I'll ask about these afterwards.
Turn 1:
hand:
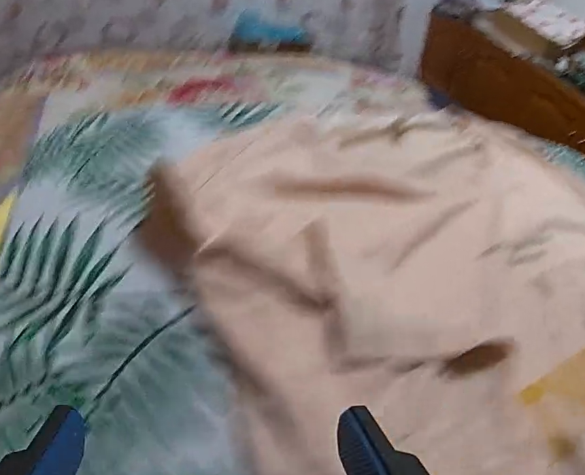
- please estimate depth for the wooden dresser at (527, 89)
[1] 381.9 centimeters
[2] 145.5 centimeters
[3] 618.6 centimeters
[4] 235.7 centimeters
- 2
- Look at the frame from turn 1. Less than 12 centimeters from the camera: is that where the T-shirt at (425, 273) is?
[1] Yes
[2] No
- 2
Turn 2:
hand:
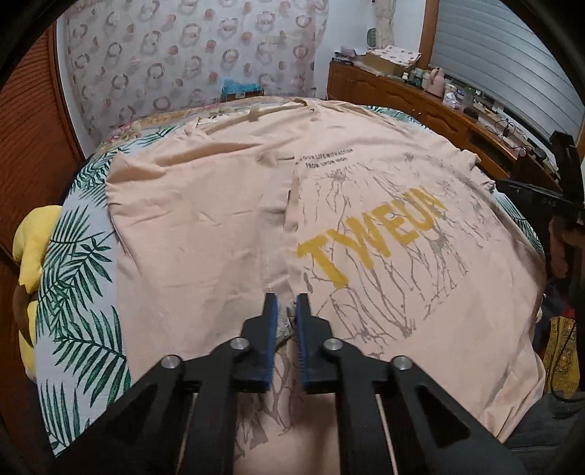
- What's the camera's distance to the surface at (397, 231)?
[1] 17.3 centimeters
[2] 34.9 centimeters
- 1
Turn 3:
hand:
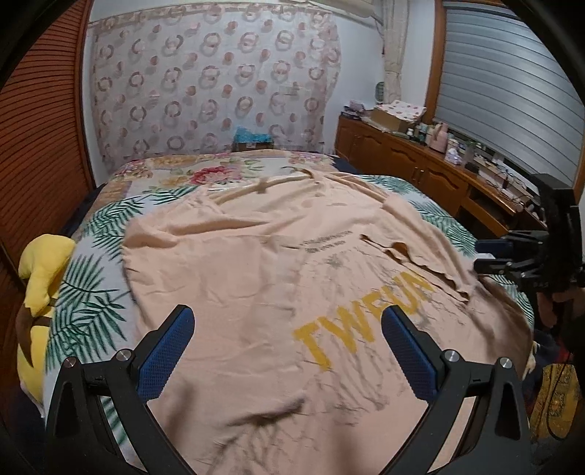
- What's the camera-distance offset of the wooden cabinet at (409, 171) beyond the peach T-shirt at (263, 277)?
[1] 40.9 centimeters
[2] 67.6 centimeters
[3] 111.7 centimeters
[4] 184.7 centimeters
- 3
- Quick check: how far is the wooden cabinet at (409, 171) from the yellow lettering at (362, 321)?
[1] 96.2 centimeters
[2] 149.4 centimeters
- 2
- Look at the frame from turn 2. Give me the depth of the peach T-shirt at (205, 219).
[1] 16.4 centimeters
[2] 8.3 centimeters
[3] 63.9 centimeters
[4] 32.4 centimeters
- 1
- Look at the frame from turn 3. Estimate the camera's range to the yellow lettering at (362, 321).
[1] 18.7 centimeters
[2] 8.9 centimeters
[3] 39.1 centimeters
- 1
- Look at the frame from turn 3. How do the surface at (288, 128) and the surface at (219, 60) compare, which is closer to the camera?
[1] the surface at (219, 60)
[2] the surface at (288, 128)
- 1
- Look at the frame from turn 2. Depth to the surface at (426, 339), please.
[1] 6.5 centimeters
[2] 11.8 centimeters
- 2
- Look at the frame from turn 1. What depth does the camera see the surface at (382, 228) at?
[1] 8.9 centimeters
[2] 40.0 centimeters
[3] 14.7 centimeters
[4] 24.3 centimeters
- 4
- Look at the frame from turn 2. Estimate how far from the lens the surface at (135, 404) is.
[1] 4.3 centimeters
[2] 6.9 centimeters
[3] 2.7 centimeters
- 1
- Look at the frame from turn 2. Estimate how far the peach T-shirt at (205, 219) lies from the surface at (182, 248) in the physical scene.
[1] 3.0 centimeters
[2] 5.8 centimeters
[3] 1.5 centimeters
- 1
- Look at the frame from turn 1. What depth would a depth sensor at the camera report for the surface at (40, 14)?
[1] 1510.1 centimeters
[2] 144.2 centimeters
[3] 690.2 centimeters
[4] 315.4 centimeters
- 2
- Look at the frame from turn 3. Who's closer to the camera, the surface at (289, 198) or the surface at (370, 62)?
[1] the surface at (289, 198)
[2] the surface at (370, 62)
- 1
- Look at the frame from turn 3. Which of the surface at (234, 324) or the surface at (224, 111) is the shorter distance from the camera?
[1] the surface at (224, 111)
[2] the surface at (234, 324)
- 2
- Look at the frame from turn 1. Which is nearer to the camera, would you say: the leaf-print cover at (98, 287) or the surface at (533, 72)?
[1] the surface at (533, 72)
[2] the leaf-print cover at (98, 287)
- 2
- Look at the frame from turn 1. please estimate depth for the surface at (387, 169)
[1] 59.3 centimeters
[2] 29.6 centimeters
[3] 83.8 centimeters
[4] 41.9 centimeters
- 2
